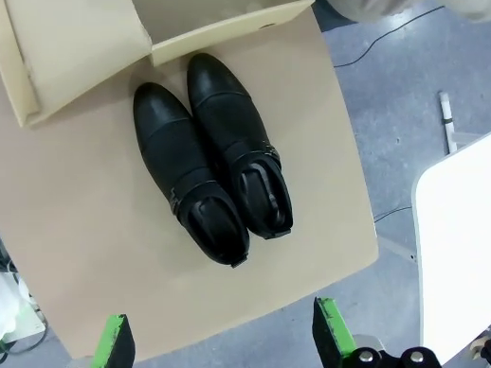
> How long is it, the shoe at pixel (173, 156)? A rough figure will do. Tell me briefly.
263 millimeters.
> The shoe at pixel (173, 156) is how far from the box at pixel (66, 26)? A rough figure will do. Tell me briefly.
Around 225 millimeters, point to point.
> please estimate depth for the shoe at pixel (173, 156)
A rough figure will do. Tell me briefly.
That's 436 millimeters.
